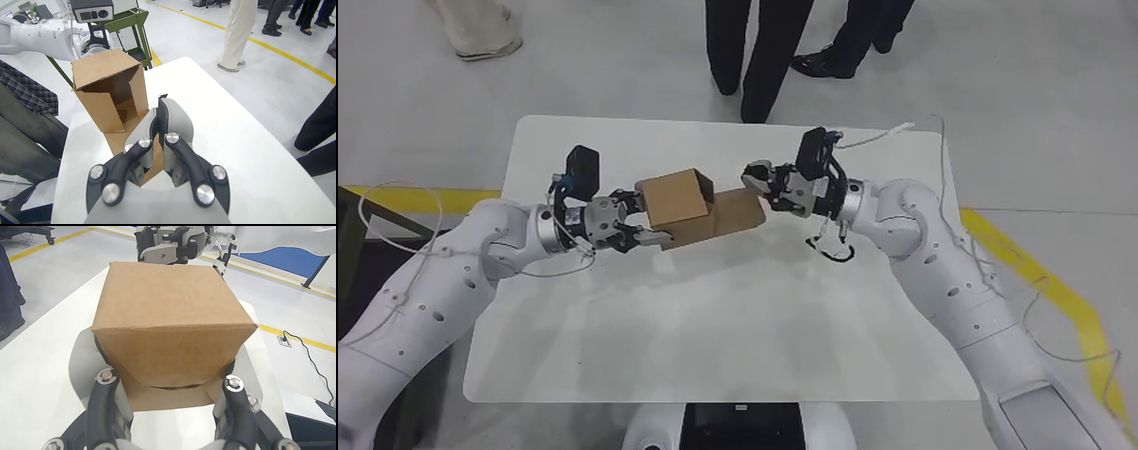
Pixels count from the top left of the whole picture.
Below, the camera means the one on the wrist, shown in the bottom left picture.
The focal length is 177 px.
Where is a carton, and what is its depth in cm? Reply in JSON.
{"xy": [168, 319], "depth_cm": 8.4}
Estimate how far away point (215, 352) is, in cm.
9.6
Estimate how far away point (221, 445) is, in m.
0.065
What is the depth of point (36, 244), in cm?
207.5
